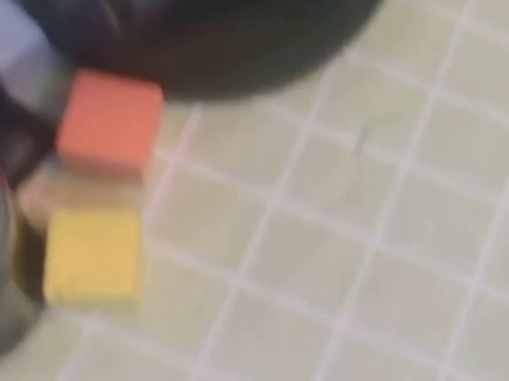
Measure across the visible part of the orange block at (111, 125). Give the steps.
Real size ≈ 3.6 cm
Endpoints: (64, 116), (155, 135)
Apparent size = sqrt((155 - 64)^2 + (135 - 116)^2) = 93 px
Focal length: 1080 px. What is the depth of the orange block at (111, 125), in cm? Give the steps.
Distance = focal length * real size / apparent size = 1080 * 3.6 / 93 = 41.8 cm
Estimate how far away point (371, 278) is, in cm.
45.4
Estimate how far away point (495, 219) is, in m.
0.476
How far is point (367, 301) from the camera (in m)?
0.449
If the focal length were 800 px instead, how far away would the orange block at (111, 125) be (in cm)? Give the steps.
Distance = focal length * real size / apparent size = 800 * 3.6 / 93 = 31.0 cm
